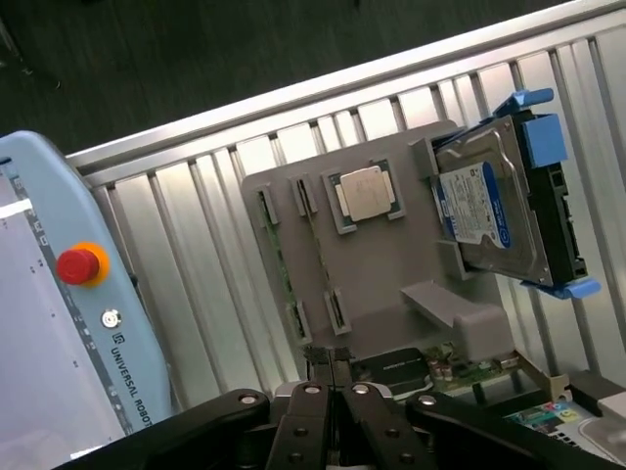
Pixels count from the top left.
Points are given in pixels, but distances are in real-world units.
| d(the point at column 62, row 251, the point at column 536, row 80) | 45.7 cm |
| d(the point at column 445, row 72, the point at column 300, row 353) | 30.1 cm |
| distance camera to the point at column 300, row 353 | 36.8 cm |
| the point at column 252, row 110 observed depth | 35.7 cm |
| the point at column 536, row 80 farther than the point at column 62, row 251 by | 4.8 cm |
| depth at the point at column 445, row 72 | 36.3 cm |
